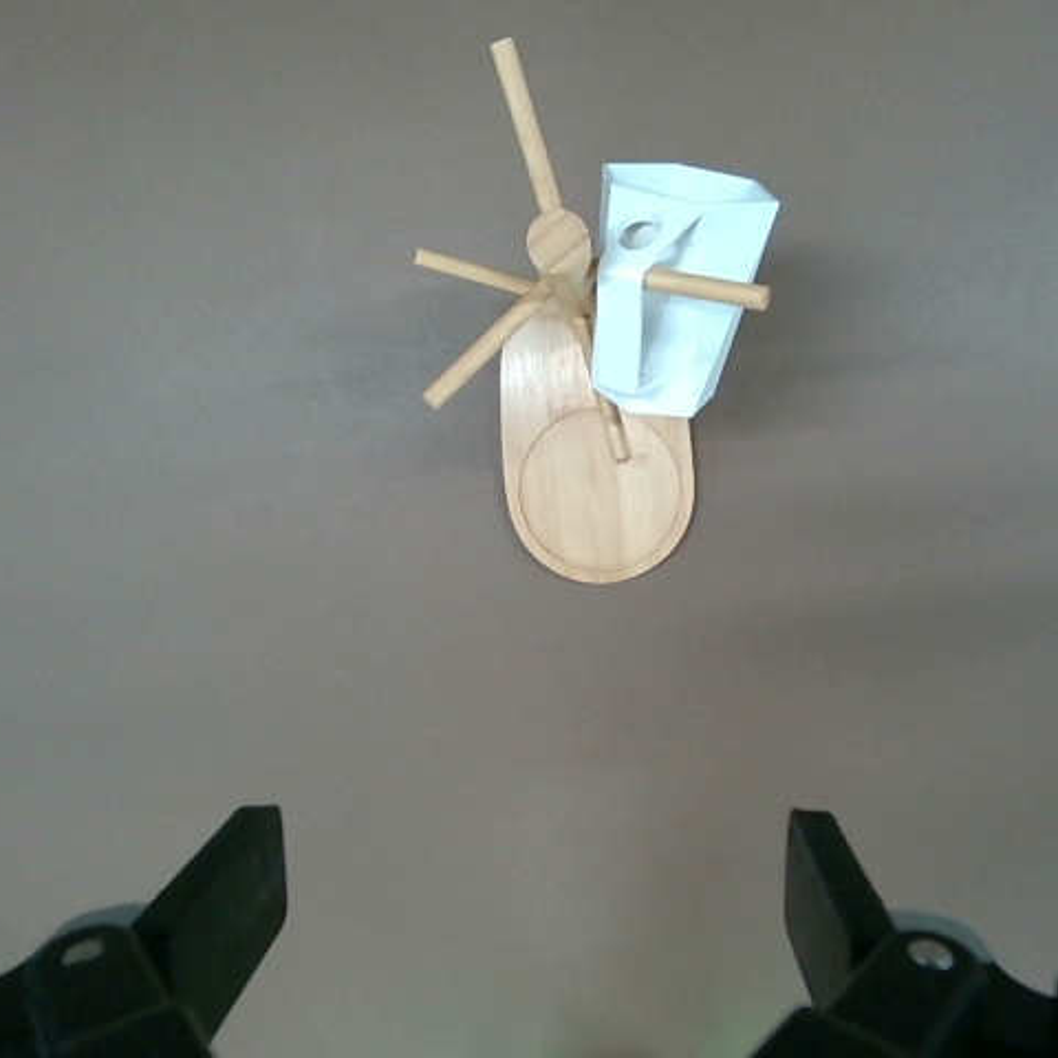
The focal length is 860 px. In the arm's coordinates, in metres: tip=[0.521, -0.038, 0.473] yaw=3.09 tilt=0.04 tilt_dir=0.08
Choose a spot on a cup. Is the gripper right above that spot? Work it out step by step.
Cup: at (671, 305)
Going straight down, the gripper lands at: (604, 562)
Offset right in the image ≈ 0.038 m
Offset up in the image ≈ 0.143 m
Image right, in the arm's axes = (cos(yaw), sin(yaw)) = (cos(3.09), sin(3.09)) = (-0.999, 0.052)
Image up, in the arm's axes = (-sin(yaw), cos(yaw)) = (-0.052, -0.999)
Move = offset right × image right + offset up × image up = 0.038 × (-0.999, 0.052) + 0.143 × (-0.052, -0.999) = (-0.045, -0.141) m
New position = tip + move = (0.521, -0.038) + (-0.045, -0.141) = (0.476, -0.179) m
Distance to move = √((-0.045)² + (-0.141)²) = 0.148 m
Lined up (within 0.02 m)? 0.148 ≥ 0.02, so no
